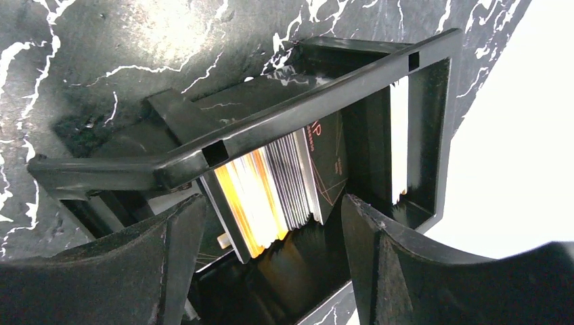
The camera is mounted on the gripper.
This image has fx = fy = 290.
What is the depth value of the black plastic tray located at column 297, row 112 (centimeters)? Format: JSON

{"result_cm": 9.9}

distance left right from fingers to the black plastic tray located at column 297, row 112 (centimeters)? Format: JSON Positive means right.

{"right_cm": 1.1}

